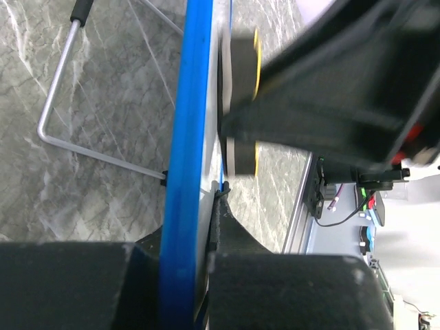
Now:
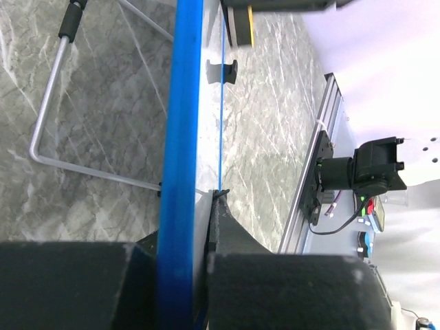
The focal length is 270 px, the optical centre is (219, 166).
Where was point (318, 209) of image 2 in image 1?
[321, 202]
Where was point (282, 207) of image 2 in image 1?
[287, 200]
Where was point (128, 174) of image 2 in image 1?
[139, 164]
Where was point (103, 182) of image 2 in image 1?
[115, 172]
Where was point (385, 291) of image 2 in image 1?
[387, 285]
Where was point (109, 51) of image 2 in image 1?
[119, 43]
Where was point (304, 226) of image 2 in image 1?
[308, 219]
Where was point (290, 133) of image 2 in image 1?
hidden
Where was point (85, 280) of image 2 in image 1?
on the gripper
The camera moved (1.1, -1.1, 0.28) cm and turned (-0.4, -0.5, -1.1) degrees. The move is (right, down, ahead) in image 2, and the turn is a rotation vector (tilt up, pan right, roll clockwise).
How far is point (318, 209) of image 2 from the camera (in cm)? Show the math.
In image 1: (321, 202)
Lens distortion: small
Without the rotation = (321, 202) rotated by (0.4, 0.5, 1.1) degrees = (323, 202)
Parallax in y = 202 - 209 = -7 px, too small to triangulate
Depth by eye ~ 51.1 cm
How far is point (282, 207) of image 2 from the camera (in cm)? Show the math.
In image 1: (287, 200)
Lens distortion: small
Without the rotation = (287, 200) rotated by (0.4, 0.5, 1.1) degrees = (289, 199)
Parallax in y = 199 - 207 = -8 px, too small to triangulate
Depth by eye ~ 42.9 cm
